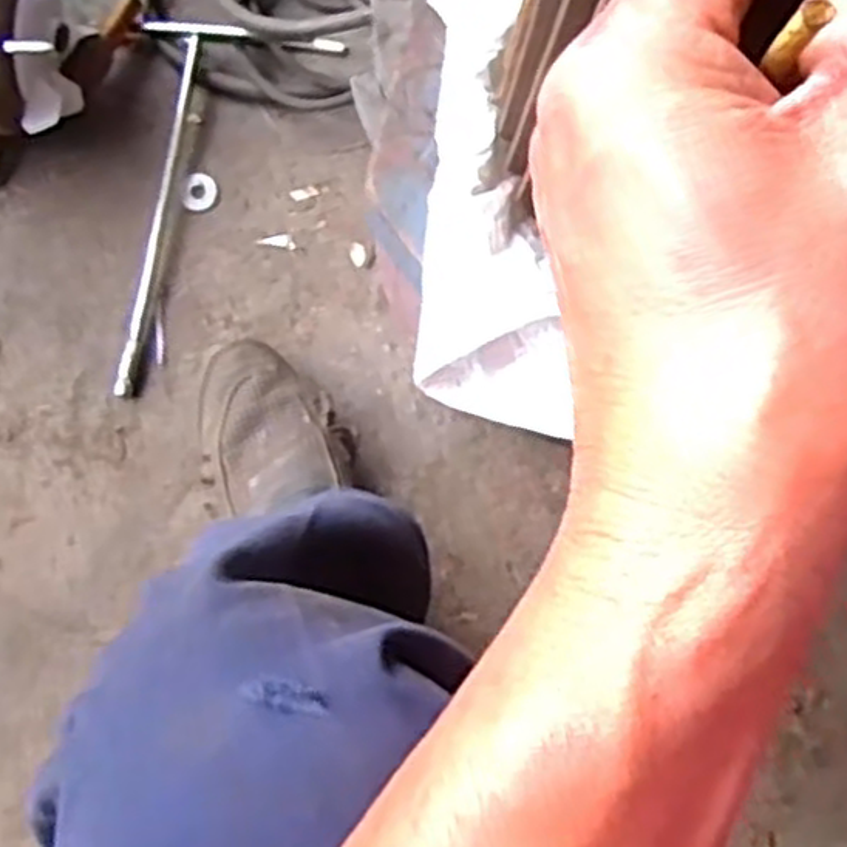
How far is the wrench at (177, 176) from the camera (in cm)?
77.5
